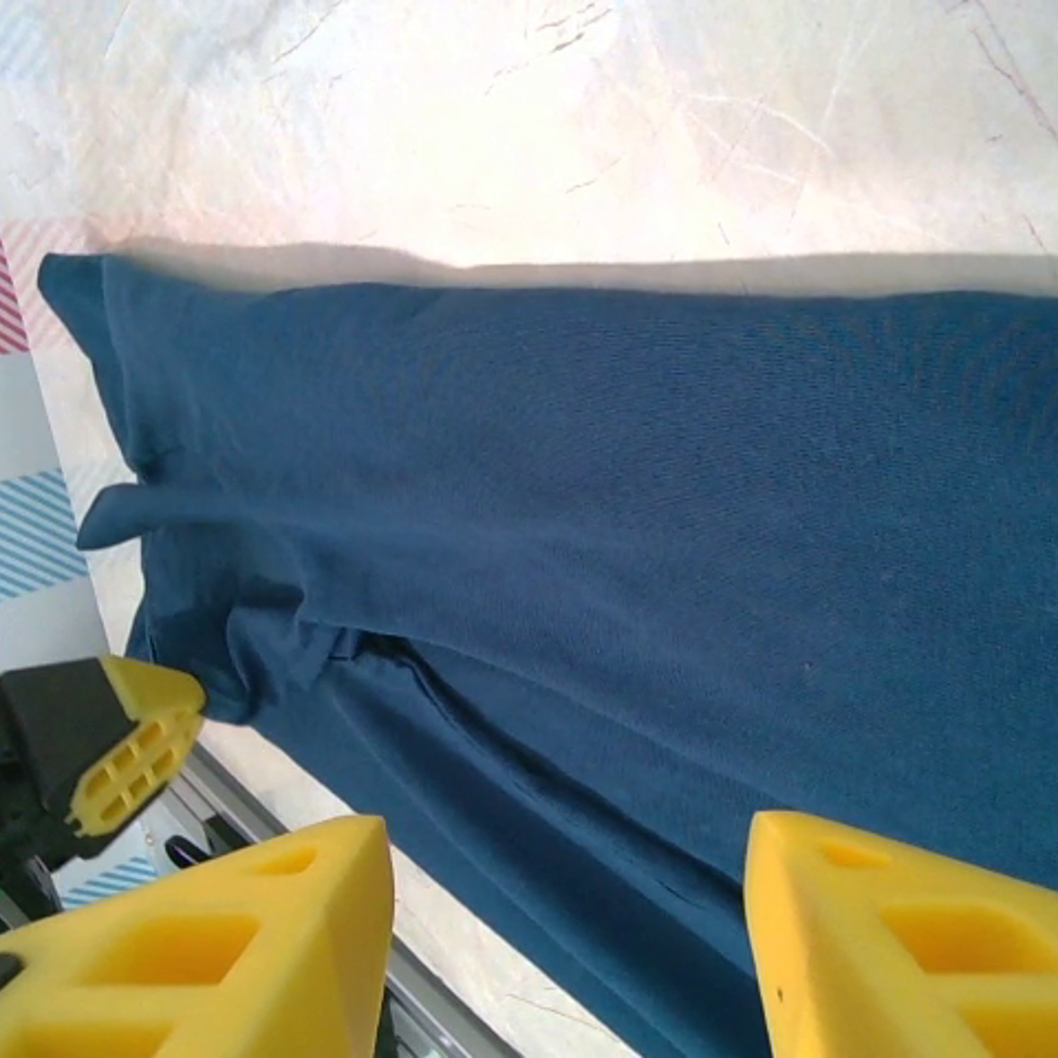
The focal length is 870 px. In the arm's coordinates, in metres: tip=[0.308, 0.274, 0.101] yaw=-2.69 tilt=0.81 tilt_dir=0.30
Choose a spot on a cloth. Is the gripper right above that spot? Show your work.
Cloth: at (585, 578)
Where the gripper would land: (914, 618)
Error right in the image: about -0.077 m
Error up in the image: about -0.015 m (measured in the arm's xy plane; from this camera angle, the point appears above the landing spot)
Image right, in the arm's axes = (cos(yaw), sin(yaw)) = (cos(-2.69), sin(-2.69)) = (-0.900, -0.436)
Image up, in the arm's axes = (-sin(yaw), cos(yaw)) = (0.436, -0.900)
Move = error right * image right + error up * image up = -0.077 * (-0.900, -0.436) + (-0.015) * (0.436, -0.900) = (0.063, 0.047) m
New position = tip + move = (0.308, 0.274) + (0.063, 0.047) = (0.371, 0.321) m
Length of the move = sqrt(0.063^2 + 0.047^2) = 0.079 m
Lined up (within 0.02 m)? 0.079 >= 0.02, so no
